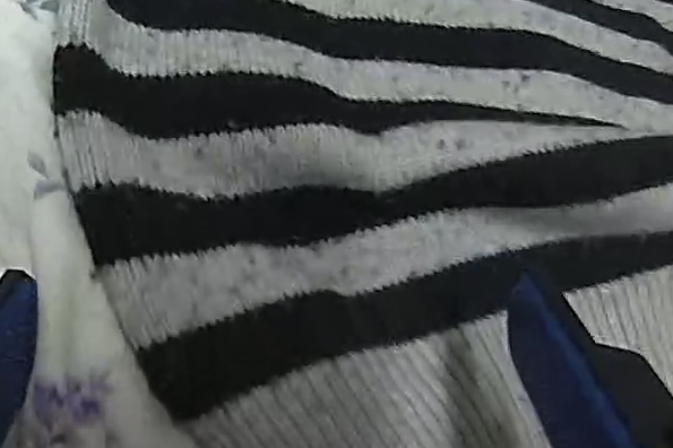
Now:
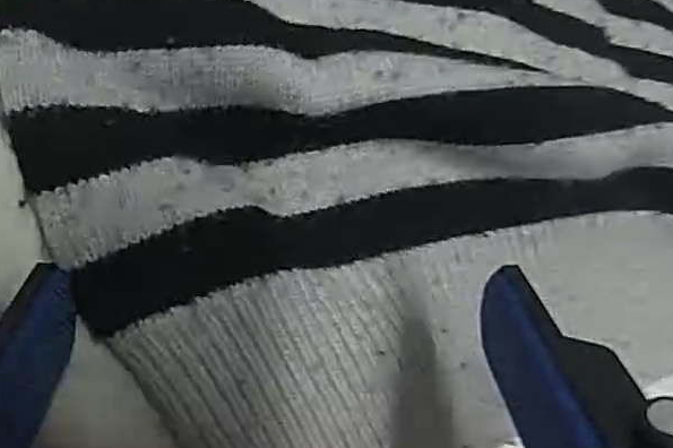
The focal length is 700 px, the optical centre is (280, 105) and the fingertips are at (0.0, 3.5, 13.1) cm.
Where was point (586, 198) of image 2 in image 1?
[664, 250]
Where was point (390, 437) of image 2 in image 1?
out of view
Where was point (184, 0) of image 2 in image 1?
[244, 84]
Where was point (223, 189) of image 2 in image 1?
[291, 273]
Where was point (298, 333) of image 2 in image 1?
[374, 411]
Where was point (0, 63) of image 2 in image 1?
[67, 147]
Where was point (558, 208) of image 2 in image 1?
[636, 263]
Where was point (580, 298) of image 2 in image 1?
[666, 352]
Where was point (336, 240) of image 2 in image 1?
[410, 315]
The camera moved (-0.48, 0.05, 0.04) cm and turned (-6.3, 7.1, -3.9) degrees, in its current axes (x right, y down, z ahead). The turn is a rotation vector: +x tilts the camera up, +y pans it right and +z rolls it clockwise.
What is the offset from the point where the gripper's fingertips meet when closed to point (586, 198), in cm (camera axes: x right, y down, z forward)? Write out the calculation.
In image 1: (664, 250)
Lens distortion: too large to triangulate
Depth by eye ≈ 17.8 cm
Right of the camera ≈ 8.4 cm
Down from the camera ≈ 2.6 cm
Offset = (right, down, depth) - fingertips = (8.4, 2.6, 17.8) - (0.0, 3.5, 13.1) = (8.4, -0.9, 4.7) cm
If I closed now, would that point be between the fingertips? no
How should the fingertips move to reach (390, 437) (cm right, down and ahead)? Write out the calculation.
In image 1: out of view, so can't triangulate
Depth by eye ≈ 12.0 cm
Right of the camera ≈ 2.1 cm
Down from the camera ≈ 6.3 cm
Offset = (right, down, depth) - fingertips = (2.1, 6.3, 12.0) - (0.0, 3.5, 13.1) = (2.1, 2.8, -1.1) cm
If I closed now, would that point be between the fingertips? no
